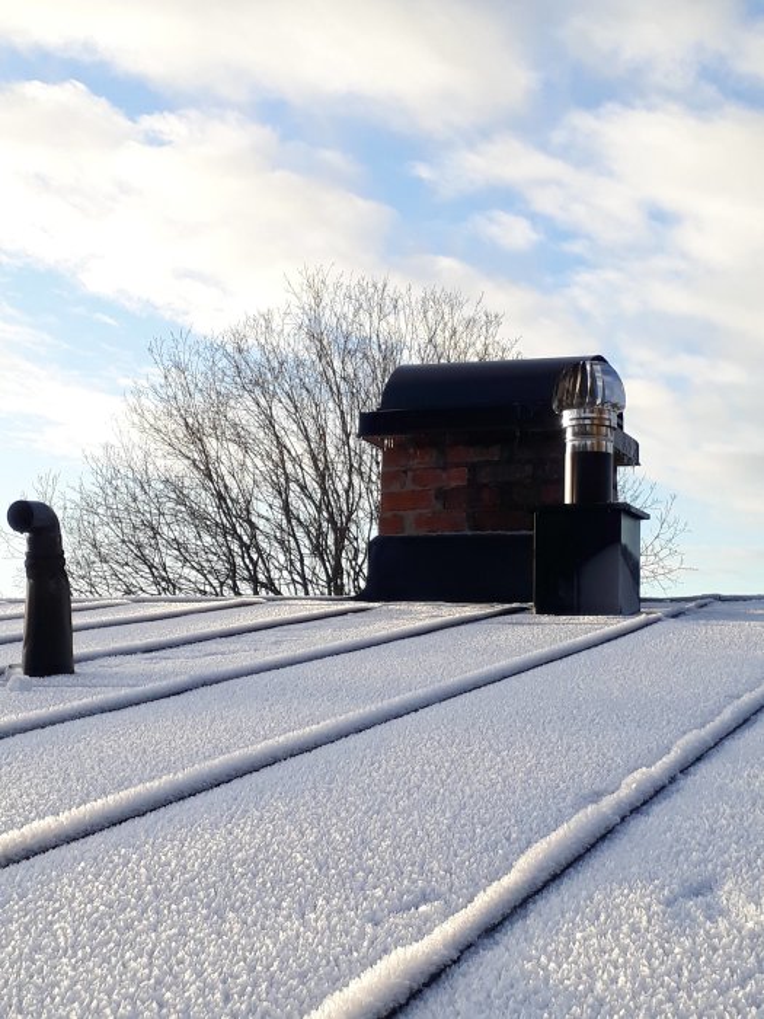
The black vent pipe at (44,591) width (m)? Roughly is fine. roughly 0.11 meters
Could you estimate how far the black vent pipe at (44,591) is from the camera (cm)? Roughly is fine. roughly 454 centimeters
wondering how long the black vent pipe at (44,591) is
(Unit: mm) roughly 442 millimeters
